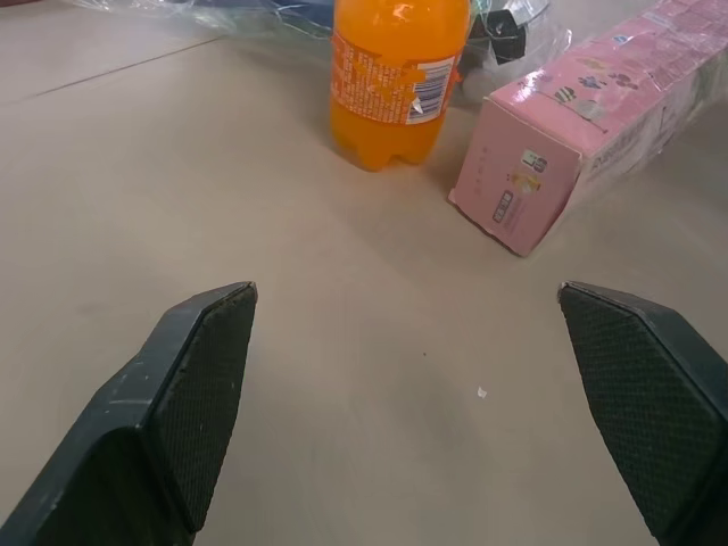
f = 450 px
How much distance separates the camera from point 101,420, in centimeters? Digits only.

5.7

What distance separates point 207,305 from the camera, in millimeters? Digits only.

79

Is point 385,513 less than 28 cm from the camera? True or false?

true

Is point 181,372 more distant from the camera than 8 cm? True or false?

false

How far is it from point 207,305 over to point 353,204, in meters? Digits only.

0.148

